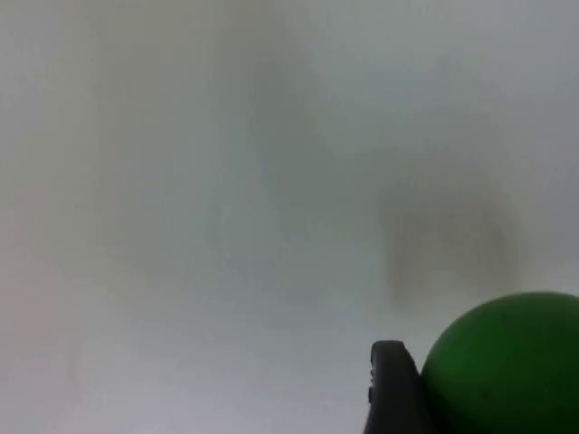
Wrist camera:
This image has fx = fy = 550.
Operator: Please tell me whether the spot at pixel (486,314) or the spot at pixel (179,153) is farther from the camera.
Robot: The spot at pixel (179,153).
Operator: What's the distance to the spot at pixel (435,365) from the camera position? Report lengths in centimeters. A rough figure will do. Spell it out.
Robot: Ten centimetres.
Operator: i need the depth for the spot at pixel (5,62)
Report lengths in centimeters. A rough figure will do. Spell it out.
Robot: Fourteen centimetres.
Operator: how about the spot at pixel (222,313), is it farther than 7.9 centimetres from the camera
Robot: Yes.
